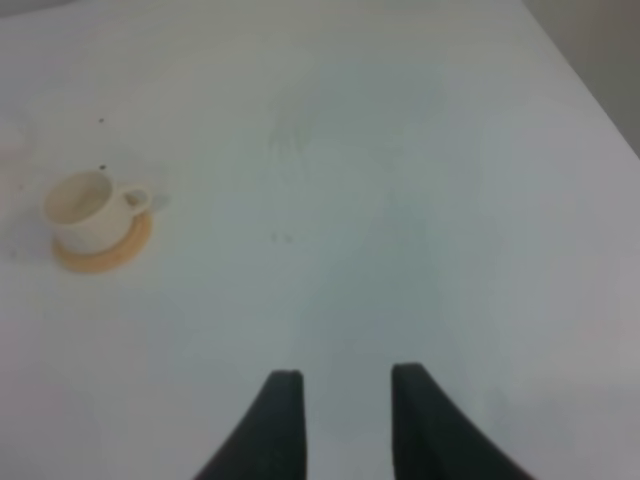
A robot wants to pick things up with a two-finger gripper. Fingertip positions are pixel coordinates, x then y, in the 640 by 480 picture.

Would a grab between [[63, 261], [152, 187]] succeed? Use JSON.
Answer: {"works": true}

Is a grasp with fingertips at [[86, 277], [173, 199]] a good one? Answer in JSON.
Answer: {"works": false, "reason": "slips"}

